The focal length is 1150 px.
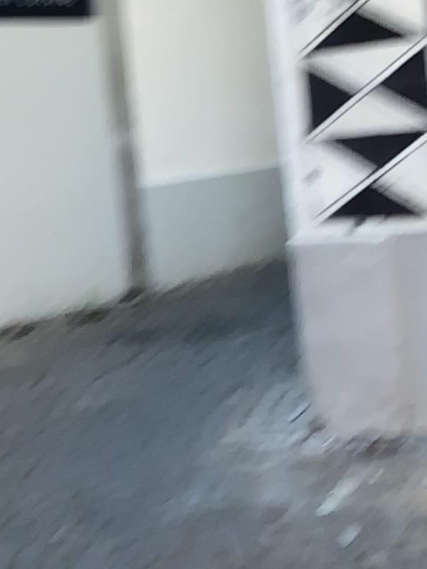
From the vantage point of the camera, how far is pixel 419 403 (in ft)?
12.1

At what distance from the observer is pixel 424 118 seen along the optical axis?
3510 millimetres

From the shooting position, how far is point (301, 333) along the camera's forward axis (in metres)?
3.89

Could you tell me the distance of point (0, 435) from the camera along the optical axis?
13.0ft

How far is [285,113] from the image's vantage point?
3721 millimetres

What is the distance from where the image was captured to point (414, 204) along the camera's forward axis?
3.59 metres

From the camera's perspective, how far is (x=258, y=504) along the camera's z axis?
324 cm
